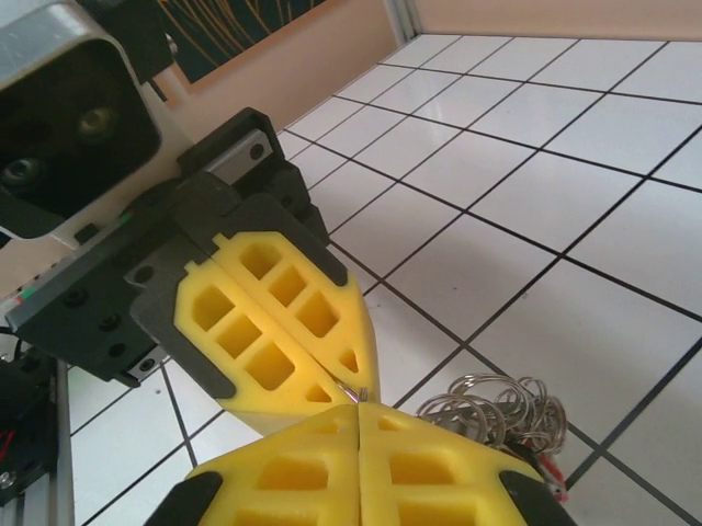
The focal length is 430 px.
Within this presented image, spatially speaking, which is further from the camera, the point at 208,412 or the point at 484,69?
the point at 484,69

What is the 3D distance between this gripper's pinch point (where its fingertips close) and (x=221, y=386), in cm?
3.9

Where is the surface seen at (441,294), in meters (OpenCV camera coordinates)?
(0.070, 0.021, 0.335)

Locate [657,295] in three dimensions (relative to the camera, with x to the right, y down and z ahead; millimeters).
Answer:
(191, 17, 267)

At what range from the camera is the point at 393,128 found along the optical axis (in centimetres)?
54.9

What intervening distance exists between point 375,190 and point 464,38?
0.360 metres

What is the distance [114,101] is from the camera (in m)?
0.092

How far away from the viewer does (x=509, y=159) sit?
16.39 inches

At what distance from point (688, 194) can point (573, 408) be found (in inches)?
7.46

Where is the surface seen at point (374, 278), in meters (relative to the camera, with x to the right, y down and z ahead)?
(0.021, 0.010, 0.377)

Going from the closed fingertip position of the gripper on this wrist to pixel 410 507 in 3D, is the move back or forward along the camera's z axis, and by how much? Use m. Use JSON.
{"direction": "back", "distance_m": 0.036}

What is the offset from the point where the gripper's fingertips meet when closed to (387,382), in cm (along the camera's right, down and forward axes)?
(2.4, 4.6, 20.8)

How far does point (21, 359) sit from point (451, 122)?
56.5cm

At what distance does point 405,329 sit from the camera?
1.071 ft

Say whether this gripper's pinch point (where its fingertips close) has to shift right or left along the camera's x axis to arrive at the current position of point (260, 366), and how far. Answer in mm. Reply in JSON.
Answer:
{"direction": "left", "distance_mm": 26}

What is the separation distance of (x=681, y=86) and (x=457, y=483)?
18.84 inches

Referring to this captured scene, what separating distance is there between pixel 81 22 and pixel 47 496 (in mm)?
408

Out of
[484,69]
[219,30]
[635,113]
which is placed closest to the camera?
[635,113]

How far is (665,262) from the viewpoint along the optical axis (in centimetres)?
28.1

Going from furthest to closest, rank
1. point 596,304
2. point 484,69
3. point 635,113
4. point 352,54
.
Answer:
point 352,54 → point 484,69 → point 635,113 → point 596,304

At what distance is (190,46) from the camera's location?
64.8 centimetres

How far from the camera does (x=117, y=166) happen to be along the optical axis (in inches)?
4.13

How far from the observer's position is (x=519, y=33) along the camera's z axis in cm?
60.2

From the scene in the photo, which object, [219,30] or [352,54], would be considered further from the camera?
[352,54]

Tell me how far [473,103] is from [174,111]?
0.453m

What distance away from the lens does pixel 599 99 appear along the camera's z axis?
1.405 feet

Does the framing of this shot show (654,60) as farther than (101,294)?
Yes
